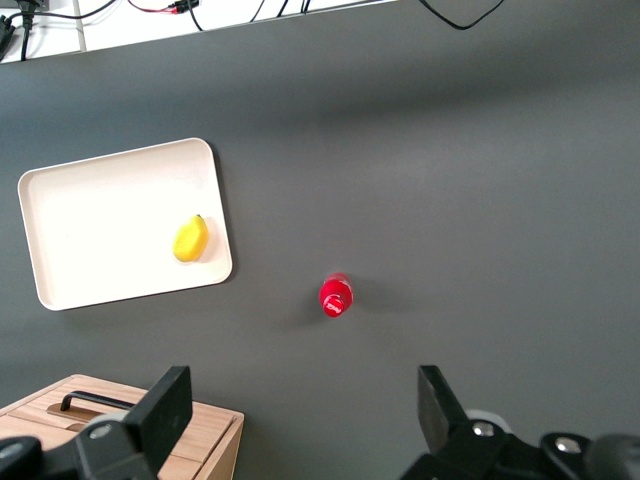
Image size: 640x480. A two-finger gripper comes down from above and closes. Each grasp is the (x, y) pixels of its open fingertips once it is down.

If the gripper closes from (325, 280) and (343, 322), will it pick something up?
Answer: Yes

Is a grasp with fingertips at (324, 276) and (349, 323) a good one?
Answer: Yes

